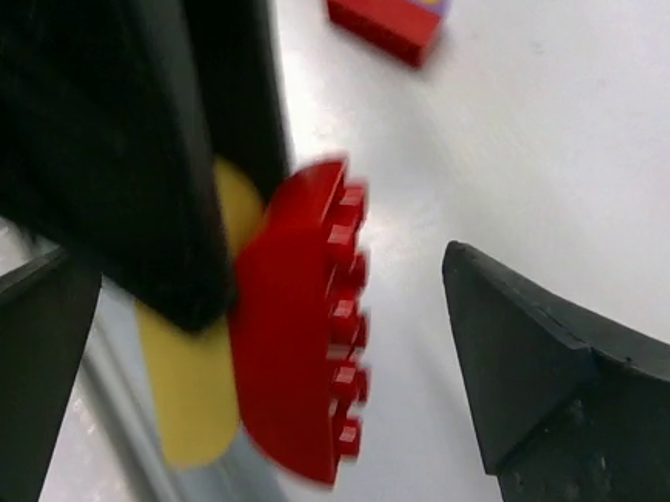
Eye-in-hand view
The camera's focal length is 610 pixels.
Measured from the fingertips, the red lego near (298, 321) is 4.0 centimetres away.
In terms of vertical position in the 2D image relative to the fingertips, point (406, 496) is further down.
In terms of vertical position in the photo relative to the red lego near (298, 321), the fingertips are further up.
